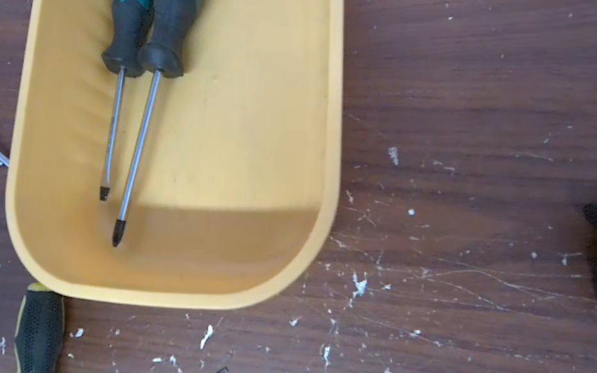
<question>Depth of pixel (548,268) from the viewer? I need it in centimetres. Digits only.</question>
<answer>21.9</answer>
<question>How far does the camera sit from pixel (510,144)? I need it in centimetres. Digits only.</question>
<answer>23.3</answer>
<question>What's the camera's distance to pixel (11,262)? I need it in centimetres. Digits only.</question>
<answer>27.3</answer>
<question>In this picture, how far from the camera is pixel (275,194)? I need it in centimetres. Digits only.</question>
<answer>24.6</answer>
